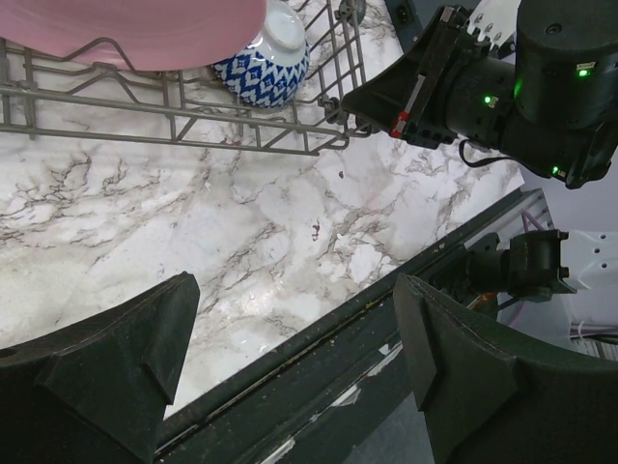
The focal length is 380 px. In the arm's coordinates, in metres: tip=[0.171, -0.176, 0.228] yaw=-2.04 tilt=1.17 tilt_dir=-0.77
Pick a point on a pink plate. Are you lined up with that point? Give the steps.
Pink plate: at (213, 39)
Going straight down, the gripper lands at: (159, 299)
Error right in the image ≈ 0.013 m
Error up in the image ≈ 0.218 m
Image right, in the arm's axes = (cos(yaw), sin(yaw)) = (cos(-2.04), sin(-2.04)) = (-0.452, -0.892)
Image up, in the arm's axes = (-sin(yaw), cos(yaw)) = (0.892, -0.452)
Move = error right × image right + error up × image up = 0.013 × (-0.452, -0.892) + 0.218 × (0.892, -0.452) = (0.189, -0.110) m
Target = tip + move = (0.171, -0.176) + (0.189, -0.110) = (0.360, -0.286) m
Distance to move = √(0.189² + (-0.110)²) = 0.219 m
Lined up (within 0.02 m)? 0.219 ≥ 0.02, so no
